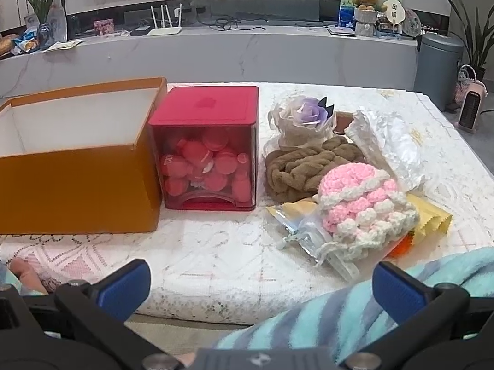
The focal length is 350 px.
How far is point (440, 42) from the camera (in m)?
1.493
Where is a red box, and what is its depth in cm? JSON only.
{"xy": [202, 127], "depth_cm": 35.7}
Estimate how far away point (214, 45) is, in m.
1.790
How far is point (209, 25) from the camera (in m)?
1.891
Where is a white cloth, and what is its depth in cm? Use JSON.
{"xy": [218, 266], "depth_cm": 34.3}
